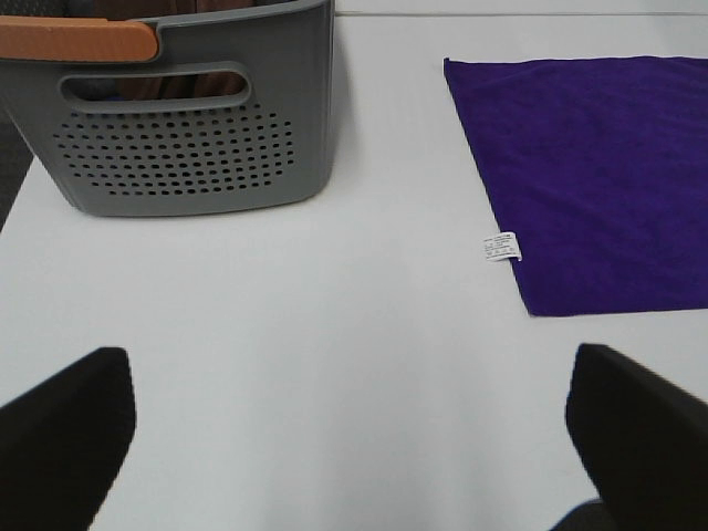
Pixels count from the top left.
[request] Which is further off, point (418, 25) or point (553, 313)?
[reply] Point (418, 25).
[request] Depth to point (33, 61), please.
[reply] Roughly 32.7 cm.
[request] Tell me the distance from the viewpoint to point (428, 68).
[reply] Roughly 61.3 cm.
